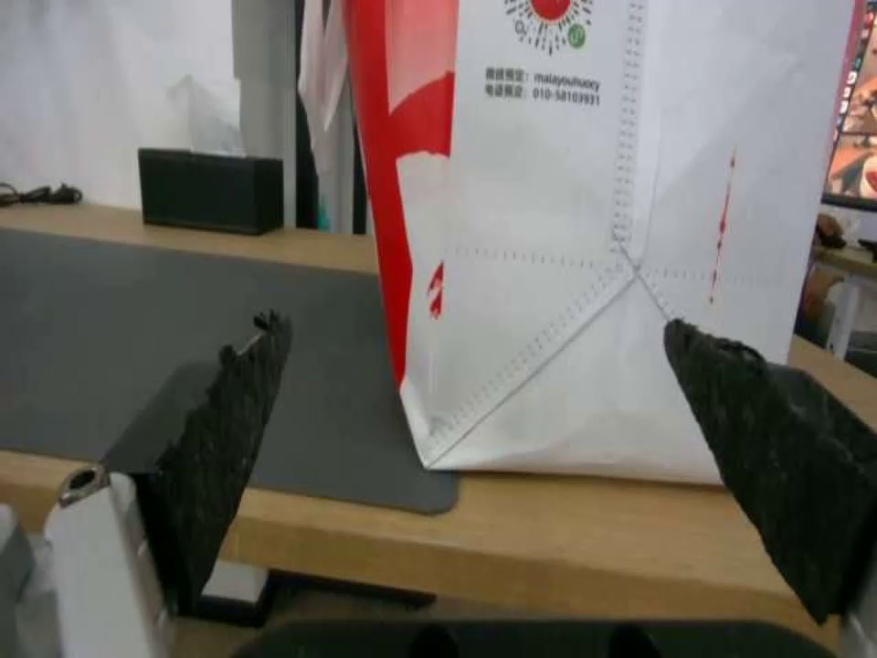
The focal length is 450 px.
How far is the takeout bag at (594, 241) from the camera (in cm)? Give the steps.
Real span ~ 22.8 cm
Edge pixels: (376, 241), (809, 241)
Apparent span = 809 - 376 = 433 px
Distance from the camera = focal length * real span / apparent span = 450 * 22.8 / 433 = 23.7 cm
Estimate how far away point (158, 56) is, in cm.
81.3
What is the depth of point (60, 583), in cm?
6.0
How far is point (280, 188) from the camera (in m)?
0.836
